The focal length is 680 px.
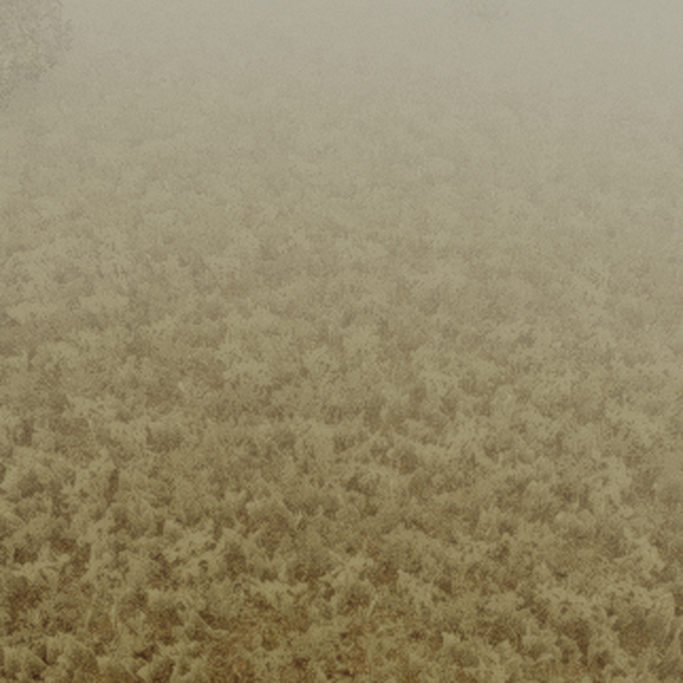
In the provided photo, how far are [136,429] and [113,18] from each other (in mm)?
16293

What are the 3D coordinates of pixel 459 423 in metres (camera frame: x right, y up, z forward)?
(1.51, -1.06, 8.58)

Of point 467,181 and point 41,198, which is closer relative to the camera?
point 41,198

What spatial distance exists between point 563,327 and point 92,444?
273 inches

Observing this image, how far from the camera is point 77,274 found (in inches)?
430

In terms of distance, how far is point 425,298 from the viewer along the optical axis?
34.8 feet

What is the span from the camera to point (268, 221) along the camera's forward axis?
479 inches

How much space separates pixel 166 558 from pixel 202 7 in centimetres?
1816

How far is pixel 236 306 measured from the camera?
10540 millimetres

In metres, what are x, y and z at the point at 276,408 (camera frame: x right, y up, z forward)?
(-0.85, -0.90, 8.93)

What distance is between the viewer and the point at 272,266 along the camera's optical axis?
11.2 meters

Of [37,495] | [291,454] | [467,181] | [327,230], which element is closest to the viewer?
[37,495]

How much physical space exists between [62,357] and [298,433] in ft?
10.9

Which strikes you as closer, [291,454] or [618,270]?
[291,454]

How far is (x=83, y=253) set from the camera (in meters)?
11.1

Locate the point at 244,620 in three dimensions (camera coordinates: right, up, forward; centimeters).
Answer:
(-94, -274, 651)

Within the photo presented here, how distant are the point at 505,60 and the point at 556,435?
516 inches

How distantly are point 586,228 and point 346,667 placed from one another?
8679mm

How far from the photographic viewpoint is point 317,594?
6830 mm

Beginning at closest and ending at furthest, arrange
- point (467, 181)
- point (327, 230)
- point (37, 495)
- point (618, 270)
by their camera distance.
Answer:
point (37, 495) → point (618, 270) → point (327, 230) → point (467, 181)

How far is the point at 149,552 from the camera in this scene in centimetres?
689

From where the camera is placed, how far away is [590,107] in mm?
16253

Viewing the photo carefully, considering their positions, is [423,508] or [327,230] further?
[327,230]
